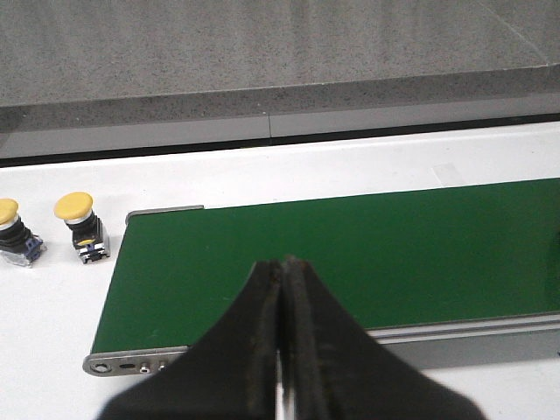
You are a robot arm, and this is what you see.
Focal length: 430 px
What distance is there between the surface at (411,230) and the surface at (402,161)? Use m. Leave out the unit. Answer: 0.209
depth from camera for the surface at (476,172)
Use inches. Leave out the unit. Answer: 22.0
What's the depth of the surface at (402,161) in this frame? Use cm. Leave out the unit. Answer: 58.7
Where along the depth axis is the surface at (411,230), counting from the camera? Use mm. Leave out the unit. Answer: 398
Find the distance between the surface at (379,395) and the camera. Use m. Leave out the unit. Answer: 0.060
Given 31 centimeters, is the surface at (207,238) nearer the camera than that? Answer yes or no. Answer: No.
